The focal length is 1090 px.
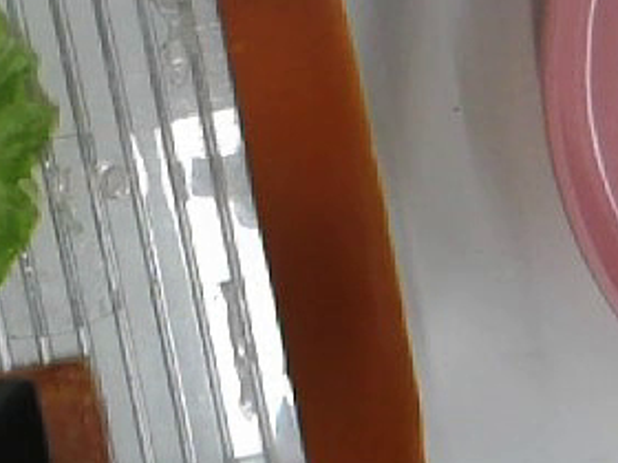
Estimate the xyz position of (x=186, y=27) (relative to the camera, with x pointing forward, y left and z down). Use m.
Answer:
(0.285, 0.032, -0.054)

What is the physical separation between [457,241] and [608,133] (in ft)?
0.159

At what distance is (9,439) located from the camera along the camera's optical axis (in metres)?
0.109

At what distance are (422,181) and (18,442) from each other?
191 millimetres

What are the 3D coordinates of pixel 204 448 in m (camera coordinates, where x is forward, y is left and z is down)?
(0.303, 0.028, 0.059)

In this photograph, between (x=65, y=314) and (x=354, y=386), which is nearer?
(x=354, y=386)

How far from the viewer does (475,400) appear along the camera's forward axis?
298 mm

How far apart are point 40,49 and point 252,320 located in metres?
0.092

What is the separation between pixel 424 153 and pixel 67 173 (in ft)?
0.314

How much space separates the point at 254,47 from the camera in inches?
6.07

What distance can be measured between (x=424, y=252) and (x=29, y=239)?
106 mm

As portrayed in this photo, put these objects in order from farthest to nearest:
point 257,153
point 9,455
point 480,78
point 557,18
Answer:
point 480,78 > point 557,18 > point 257,153 > point 9,455

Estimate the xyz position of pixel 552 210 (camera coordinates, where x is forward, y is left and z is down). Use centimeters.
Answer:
(29.0, -6.5, -0.6)

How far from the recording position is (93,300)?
298 mm

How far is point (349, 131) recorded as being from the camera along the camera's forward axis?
0.508ft

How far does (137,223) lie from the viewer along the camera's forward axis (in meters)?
0.294

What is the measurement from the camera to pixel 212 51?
28.6 centimetres

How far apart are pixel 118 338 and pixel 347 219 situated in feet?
0.518

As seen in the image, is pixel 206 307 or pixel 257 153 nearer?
pixel 257 153

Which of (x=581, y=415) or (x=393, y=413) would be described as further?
(x=581, y=415)

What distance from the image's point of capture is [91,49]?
287 millimetres

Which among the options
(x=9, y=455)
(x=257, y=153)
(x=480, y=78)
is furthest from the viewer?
(x=480, y=78)

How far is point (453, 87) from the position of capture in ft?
0.937
